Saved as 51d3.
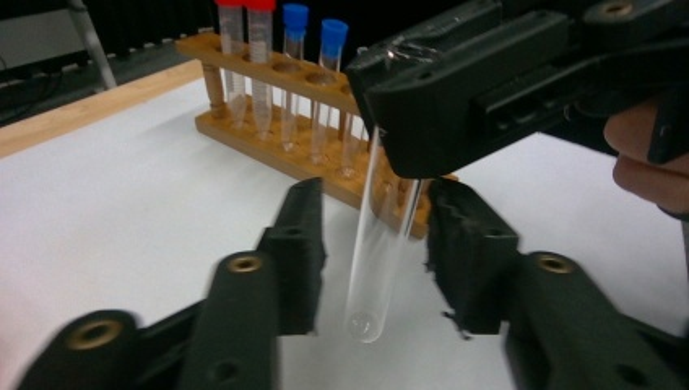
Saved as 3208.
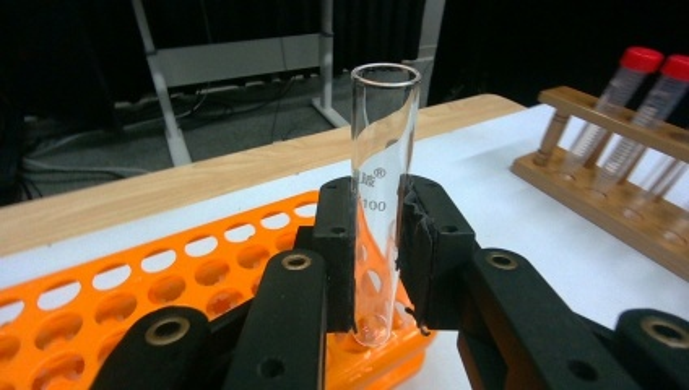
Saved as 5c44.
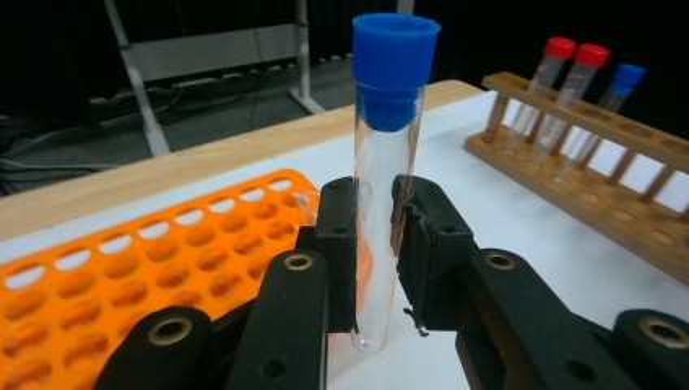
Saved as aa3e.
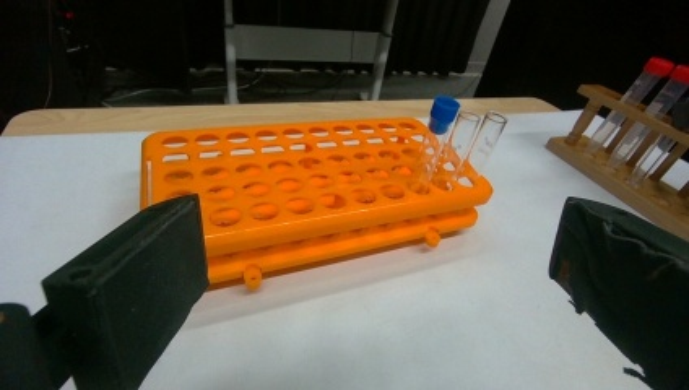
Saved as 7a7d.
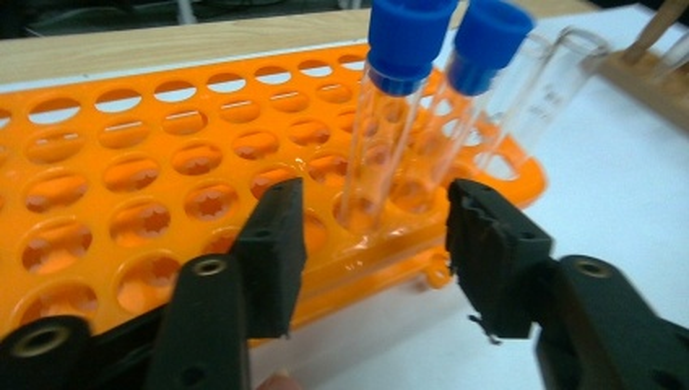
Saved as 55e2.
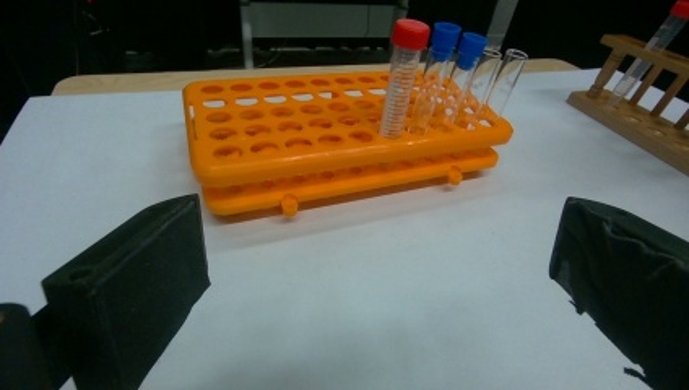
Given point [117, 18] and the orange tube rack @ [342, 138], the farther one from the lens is point [117, 18].
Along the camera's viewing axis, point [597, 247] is 7.3 cm out.
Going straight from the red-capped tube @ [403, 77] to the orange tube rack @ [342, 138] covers 5.8 cm.
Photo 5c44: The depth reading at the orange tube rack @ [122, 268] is 20.5 cm.
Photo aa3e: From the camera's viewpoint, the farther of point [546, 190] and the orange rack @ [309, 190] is point [546, 190].
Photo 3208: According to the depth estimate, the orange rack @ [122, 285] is 17.5 cm from the camera.
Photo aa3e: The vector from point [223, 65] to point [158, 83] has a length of 42.4 cm.
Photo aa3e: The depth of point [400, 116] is 51.7 cm.
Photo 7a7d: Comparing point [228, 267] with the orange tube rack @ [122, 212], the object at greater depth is the orange tube rack @ [122, 212].
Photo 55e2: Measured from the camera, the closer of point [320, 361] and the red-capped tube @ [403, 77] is point [320, 361].
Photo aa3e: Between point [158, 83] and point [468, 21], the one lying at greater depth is point [468, 21].
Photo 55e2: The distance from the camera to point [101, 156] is 27.7 cm.
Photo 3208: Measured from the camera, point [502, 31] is 112.2 cm away.
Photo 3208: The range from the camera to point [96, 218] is 30.7 cm.
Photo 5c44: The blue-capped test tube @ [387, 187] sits 7.1 cm from the camera.
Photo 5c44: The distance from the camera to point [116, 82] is 179.6 cm.
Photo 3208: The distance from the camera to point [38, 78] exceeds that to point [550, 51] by 36.7 cm.
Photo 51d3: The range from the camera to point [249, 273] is 6.9 cm.
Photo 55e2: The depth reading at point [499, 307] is 21.1 cm.
